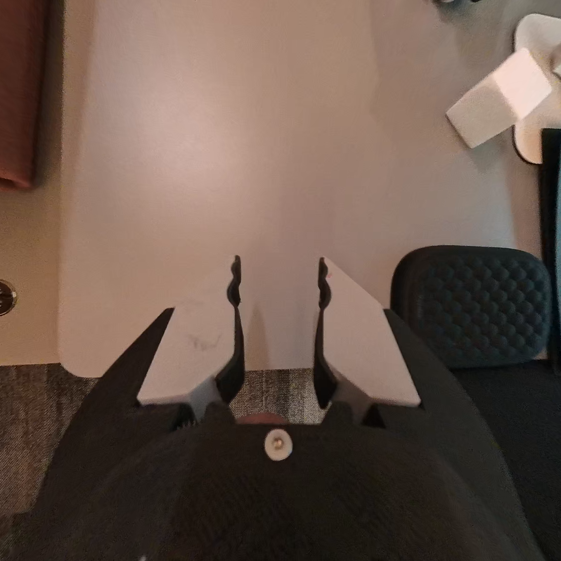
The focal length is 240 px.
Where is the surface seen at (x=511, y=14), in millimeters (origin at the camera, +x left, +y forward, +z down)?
(-263, 267, -302)

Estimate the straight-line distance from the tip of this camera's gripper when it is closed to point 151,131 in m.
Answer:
0.17

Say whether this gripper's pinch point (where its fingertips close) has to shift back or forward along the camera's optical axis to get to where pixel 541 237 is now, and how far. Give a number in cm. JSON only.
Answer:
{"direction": "forward", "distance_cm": 12.5}

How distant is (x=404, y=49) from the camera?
0.25 m

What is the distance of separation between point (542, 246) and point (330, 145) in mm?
280

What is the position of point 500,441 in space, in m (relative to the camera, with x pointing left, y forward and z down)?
(-0.170, 0.182, 0.125)

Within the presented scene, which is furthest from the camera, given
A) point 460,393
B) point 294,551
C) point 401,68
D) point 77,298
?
point 401,68

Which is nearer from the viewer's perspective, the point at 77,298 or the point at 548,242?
the point at 77,298

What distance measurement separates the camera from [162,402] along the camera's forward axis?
0.202ft

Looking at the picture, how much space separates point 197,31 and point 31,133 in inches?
6.78

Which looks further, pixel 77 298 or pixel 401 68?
pixel 401 68

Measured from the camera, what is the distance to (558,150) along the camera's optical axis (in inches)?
10.56

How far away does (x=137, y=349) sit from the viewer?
7.6 centimetres

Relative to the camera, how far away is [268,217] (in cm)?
22.5

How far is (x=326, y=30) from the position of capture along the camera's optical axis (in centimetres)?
23.2

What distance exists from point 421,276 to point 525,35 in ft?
1.01

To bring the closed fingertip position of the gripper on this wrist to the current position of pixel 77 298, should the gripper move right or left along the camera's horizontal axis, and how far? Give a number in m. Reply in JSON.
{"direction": "left", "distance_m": 0.170}

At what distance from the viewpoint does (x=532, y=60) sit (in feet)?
0.70

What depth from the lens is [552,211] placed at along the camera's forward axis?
268 millimetres

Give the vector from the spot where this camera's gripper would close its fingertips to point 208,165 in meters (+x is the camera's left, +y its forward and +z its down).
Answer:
(0.065, 0.063, -0.090)

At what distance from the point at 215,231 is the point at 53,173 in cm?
16.5

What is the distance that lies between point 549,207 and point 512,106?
13.6cm

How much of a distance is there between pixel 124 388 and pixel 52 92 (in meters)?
0.30

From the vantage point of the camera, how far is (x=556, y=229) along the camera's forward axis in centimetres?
26.4

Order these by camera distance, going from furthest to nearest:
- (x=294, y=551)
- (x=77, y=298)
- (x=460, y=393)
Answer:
1. (x=77, y=298)
2. (x=460, y=393)
3. (x=294, y=551)

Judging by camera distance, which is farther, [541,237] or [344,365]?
[541,237]

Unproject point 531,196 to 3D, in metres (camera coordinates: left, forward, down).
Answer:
(-0.294, 0.275, -0.098)
